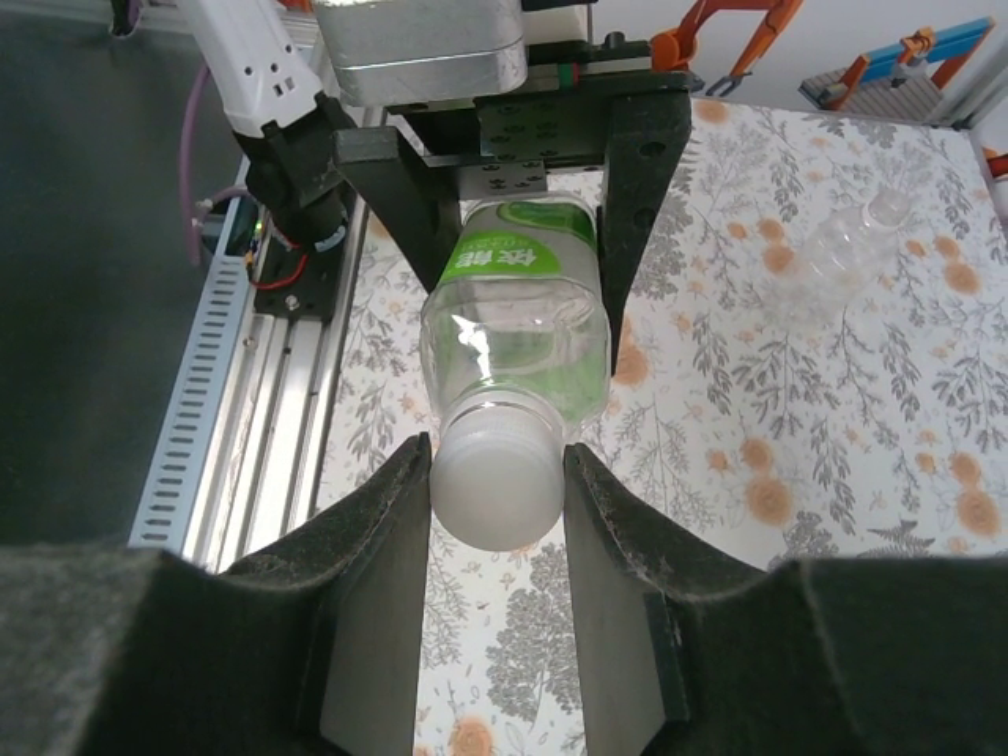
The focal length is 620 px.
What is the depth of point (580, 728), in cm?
44.4
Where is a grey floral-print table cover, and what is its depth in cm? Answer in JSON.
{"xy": [852, 437], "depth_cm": 56.8}
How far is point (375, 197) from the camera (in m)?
0.199
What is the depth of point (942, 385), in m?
0.601
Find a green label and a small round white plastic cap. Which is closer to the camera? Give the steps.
Green label: pixel (484, 252), depth ≈ 19.9 cm
Small round white plastic cap: pixel (498, 465), depth ≈ 14.0 cm
Depths: 14.0 < 19.9
Answer: small round white plastic cap
